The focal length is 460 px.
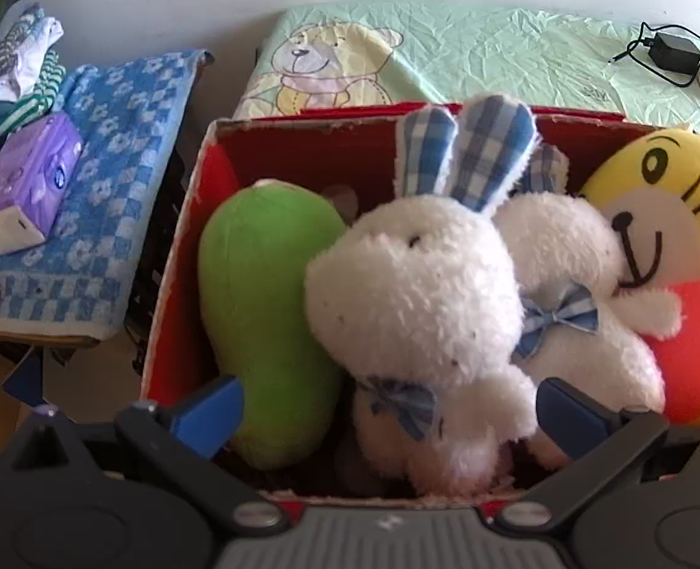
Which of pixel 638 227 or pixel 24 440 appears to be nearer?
pixel 24 440

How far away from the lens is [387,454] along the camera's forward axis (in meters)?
0.19

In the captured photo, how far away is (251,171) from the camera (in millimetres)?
271

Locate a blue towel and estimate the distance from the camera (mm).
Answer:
(115,167), 450 mm

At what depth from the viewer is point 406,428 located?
16.9 centimetres

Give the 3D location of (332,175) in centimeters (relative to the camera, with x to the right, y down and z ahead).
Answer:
(-1.1, -6.5, 26.9)

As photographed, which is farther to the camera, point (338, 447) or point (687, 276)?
point (338, 447)

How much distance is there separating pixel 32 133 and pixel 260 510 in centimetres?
53.7

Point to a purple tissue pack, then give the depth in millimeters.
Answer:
(28,186), 373 millimeters

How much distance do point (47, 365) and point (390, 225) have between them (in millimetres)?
868

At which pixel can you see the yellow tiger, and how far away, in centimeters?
(682, 241), 17.1 centimeters

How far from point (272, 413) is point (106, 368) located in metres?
0.86

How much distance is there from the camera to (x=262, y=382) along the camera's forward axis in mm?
198

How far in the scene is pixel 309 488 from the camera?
0.22 m

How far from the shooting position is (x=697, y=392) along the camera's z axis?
15.4 centimetres

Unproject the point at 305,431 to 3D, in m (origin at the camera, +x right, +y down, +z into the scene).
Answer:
(-0.021, 0.067, 0.202)

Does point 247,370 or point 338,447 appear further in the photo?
point 338,447

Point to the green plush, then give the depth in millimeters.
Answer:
(263, 315), 188 millimeters

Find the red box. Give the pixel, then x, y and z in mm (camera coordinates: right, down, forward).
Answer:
(176, 284), at (-78, 1, 197)

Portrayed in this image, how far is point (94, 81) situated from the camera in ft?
1.83

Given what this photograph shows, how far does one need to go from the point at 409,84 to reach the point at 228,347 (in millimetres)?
350

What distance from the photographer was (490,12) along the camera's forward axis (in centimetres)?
52.1
